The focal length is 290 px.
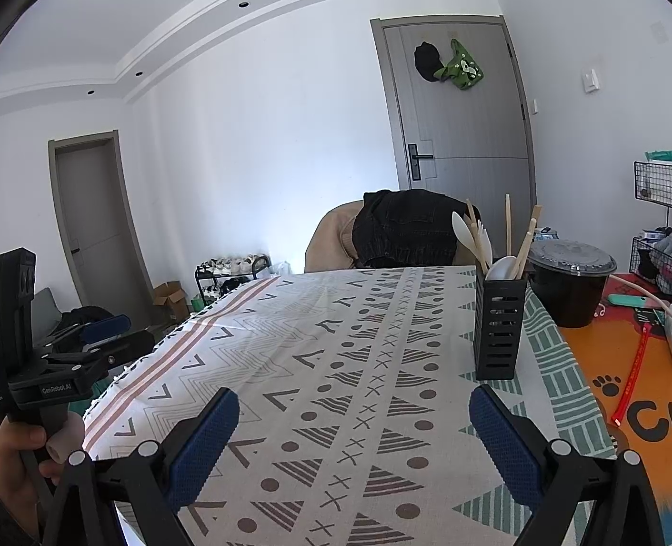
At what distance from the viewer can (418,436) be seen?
235 millimetres

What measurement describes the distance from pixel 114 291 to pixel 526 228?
3.360 metres

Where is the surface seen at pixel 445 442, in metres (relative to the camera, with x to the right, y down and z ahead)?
(0.099, 0.152, 0.219)

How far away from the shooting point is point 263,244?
2.212 meters

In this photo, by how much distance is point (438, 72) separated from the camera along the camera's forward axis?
136.1 centimetres

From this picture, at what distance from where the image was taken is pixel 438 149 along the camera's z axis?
1.612 meters

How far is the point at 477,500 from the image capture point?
15.6 cm

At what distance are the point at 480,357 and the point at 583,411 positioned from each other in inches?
5.35

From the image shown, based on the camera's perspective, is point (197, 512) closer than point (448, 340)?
Yes

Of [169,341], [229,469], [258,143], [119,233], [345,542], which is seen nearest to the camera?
[345,542]

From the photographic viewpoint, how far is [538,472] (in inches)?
1.96

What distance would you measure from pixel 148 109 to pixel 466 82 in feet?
8.749

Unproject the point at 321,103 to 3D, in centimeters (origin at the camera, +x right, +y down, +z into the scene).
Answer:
(-11.1, -112.9, 171.4)

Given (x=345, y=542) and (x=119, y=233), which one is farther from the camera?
(x=119, y=233)

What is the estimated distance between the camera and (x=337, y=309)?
0.517 m

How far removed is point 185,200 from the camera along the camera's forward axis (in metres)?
2.282

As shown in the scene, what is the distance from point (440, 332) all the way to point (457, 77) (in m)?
1.677

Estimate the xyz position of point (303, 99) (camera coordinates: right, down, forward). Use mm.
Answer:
(-232, -1181, 1734)

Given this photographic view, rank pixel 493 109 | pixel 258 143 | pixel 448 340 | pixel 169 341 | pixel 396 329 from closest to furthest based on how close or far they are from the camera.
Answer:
pixel 448 340
pixel 396 329
pixel 169 341
pixel 493 109
pixel 258 143

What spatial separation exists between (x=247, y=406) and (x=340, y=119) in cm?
182.8

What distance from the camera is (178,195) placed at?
2282 mm

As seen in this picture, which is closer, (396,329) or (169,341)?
(396,329)

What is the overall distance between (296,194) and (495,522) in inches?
80.32
